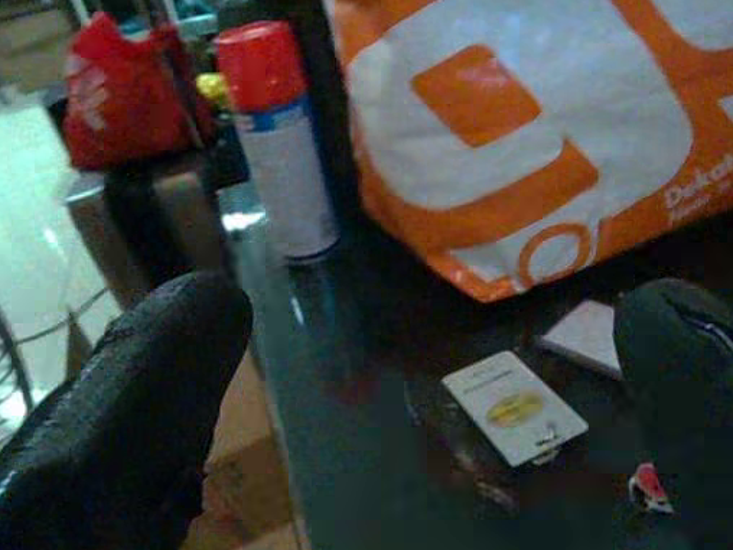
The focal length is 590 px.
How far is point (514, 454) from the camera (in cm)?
31.9
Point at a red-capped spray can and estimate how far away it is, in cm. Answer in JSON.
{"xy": [260, 67], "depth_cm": 41.7}
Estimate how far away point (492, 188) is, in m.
0.369
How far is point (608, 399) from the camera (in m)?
0.347
